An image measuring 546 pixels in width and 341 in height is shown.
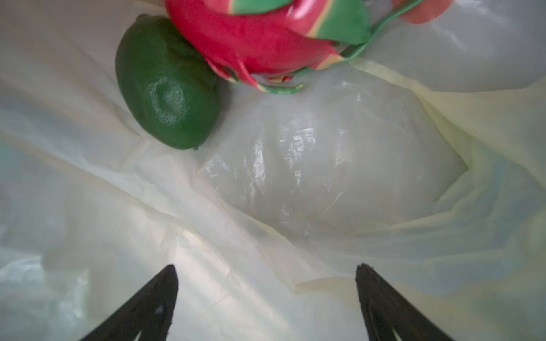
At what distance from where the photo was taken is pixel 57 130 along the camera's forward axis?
0.672 feet

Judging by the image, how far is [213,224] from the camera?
182mm

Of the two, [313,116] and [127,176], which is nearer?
[313,116]

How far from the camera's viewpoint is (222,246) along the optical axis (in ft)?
0.596

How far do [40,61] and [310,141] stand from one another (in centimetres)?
29.8

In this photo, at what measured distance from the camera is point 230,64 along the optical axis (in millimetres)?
113

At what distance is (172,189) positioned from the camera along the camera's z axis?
187 mm

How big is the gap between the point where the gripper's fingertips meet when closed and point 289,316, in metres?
0.115

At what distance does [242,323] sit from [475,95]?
263mm

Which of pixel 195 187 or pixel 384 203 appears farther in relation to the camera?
pixel 195 187

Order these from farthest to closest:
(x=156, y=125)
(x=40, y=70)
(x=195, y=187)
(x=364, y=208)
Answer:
1. (x=40, y=70)
2. (x=195, y=187)
3. (x=364, y=208)
4. (x=156, y=125)

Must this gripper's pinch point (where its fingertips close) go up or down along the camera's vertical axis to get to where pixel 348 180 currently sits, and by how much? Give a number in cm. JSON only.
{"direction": "up", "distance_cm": 3.8}

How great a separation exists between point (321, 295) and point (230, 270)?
85 millimetres

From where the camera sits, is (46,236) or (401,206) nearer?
(401,206)

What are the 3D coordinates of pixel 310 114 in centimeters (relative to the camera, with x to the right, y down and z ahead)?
(3.6, -4.0, 16.1)

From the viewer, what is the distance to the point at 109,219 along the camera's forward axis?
20.1 centimetres

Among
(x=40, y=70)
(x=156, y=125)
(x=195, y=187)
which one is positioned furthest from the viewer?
(x=40, y=70)

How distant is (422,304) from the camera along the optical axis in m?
0.156

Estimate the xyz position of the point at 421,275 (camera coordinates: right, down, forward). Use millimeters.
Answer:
(126, 84, 155)

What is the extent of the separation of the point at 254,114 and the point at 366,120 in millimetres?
92

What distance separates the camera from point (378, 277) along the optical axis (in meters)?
0.080

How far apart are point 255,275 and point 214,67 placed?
16.7 cm

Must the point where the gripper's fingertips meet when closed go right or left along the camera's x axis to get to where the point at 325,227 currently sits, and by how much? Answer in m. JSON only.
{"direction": "right", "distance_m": 0.052}

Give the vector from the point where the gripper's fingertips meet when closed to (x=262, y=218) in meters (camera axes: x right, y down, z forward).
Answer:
(-0.003, -0.005, 0.079)

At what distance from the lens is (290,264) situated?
172 mm

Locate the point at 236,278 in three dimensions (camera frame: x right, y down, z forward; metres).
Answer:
(-0.029, 0.101, 0.181)

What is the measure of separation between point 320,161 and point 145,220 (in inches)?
7.07
